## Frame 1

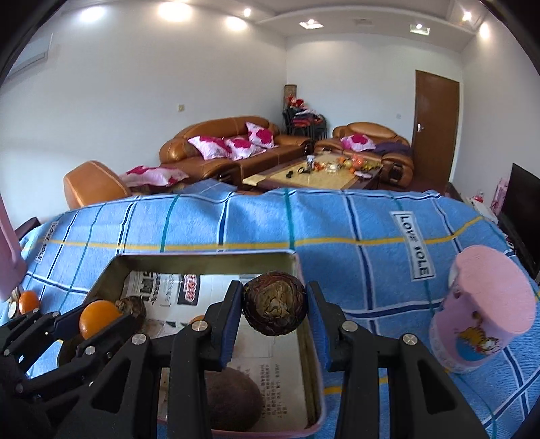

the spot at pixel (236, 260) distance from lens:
19.6 cm
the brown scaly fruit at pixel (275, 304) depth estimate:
10.1 cm
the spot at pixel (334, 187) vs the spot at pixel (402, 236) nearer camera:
the spot at pixel (402, 236)
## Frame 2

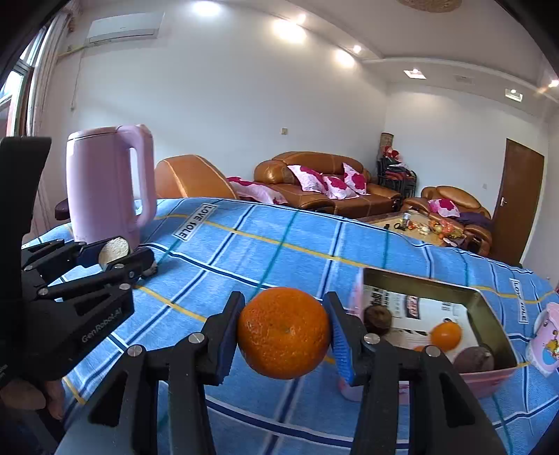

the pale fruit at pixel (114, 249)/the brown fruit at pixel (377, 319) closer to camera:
the pale fruit
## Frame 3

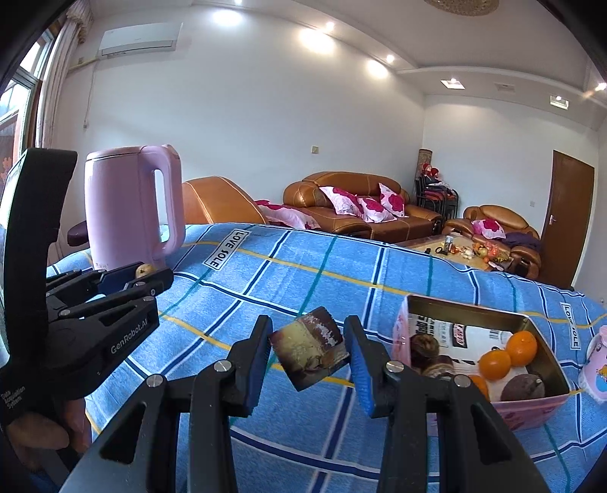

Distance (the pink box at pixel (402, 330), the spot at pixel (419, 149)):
454.5 cm
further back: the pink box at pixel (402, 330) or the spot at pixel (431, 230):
the spot at pixel (431, 230)
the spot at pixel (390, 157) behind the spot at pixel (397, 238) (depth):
93.5 cm
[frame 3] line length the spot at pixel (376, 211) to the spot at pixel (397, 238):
36.6 cm
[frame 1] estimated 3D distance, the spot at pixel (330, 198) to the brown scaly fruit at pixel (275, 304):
17.9 cm
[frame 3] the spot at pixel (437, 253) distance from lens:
145.5 cm
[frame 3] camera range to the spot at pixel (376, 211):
236.7 cm
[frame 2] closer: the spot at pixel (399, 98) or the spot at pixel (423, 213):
the spot at pixel (423, 213)
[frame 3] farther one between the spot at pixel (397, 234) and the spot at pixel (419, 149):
the spot at pixel (419, 149)
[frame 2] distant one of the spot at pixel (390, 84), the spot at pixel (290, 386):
the spot at pixel (390, 84)
